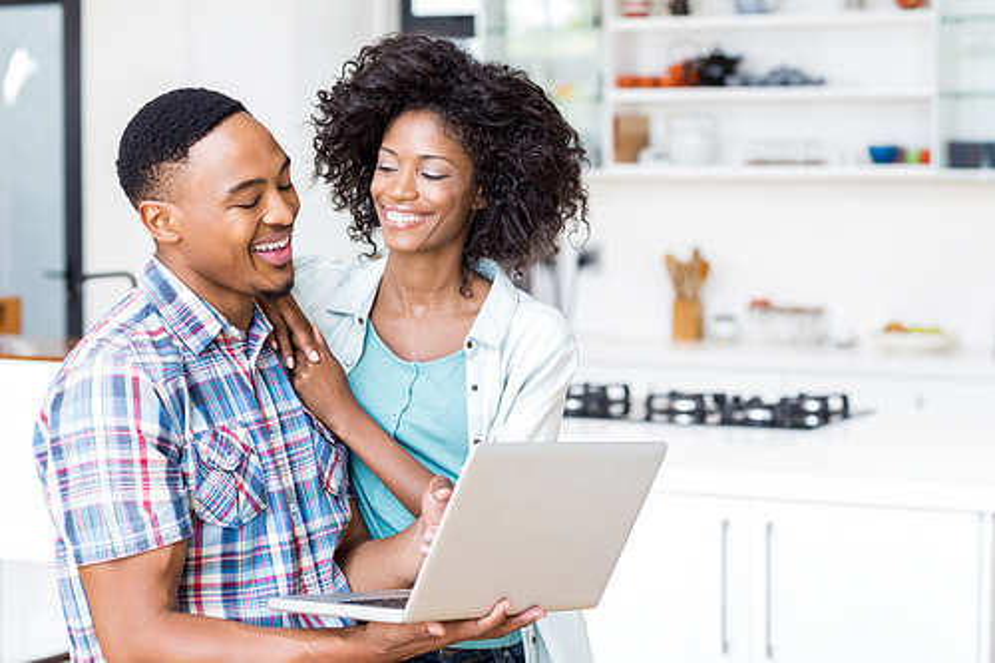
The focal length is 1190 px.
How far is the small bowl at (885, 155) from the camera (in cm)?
430.5
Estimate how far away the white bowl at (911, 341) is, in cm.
421.5
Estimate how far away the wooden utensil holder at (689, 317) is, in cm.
469.1
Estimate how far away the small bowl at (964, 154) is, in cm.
419.1
